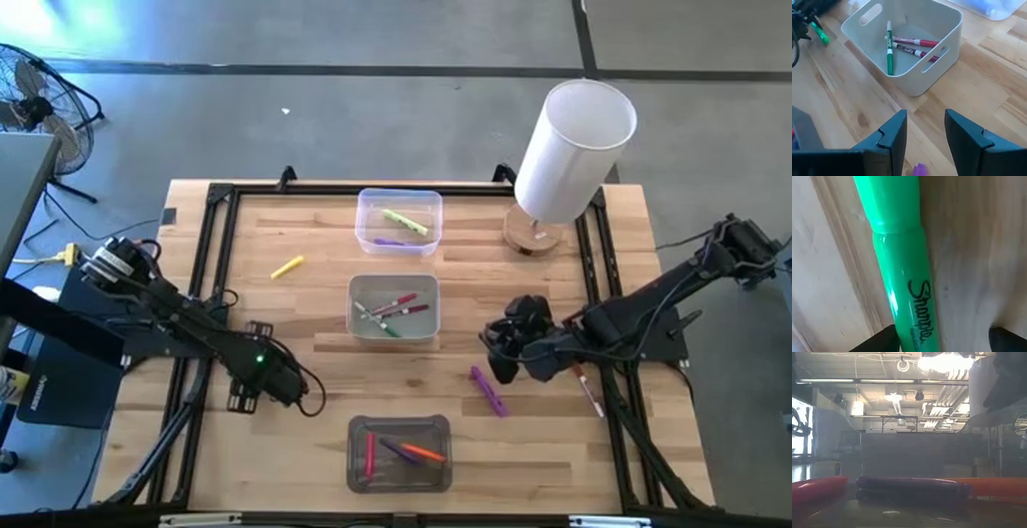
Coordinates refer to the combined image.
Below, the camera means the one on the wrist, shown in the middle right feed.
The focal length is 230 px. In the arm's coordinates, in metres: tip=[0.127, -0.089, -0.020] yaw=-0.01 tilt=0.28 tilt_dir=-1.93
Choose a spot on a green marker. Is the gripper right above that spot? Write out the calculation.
Green marker: at (904, 290)
Where the gripper would land: (951, 337)
Gap right in the image: about -0.017 m
Gap up in the image: about 0.036 m
Image right, in the arm's axes = (cos(yaw), sin(yaw)) = (cos(-0.01), sin(-0.01)) = (1.000, -0.010)
Image up, in the arm's axes = (-sin(yaw), cos(yaw)) = (0.010, 1.000)
Move = gap right * image right + gap up * image up = -0.017 * (1.000, -0.010) + 0.036 * (0.010, 1.000) = (-0.017, 0.036) m
Goal = tip + move = (0.127, -0.089) + (-0.017, 0.036) = (0.110, -0.053) m
Distance to move = sqrt((-0.017)^2 + 0.036^2) = 0.040 m
Lined up (within 0.02 m)? 0.040 >= 0.02, so no
